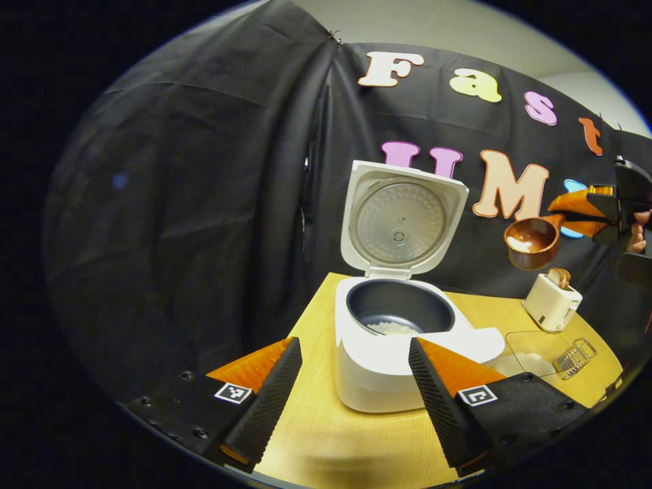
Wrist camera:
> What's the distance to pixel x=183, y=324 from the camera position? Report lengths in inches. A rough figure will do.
16 inches.
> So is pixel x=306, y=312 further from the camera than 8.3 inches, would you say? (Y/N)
Y.
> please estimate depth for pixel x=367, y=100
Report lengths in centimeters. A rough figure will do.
69 centimeters.
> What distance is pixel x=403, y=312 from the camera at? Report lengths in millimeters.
427 millimeters.
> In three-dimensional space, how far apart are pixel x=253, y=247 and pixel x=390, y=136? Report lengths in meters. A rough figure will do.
0.66 meters.
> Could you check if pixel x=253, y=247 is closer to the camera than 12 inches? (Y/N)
N.
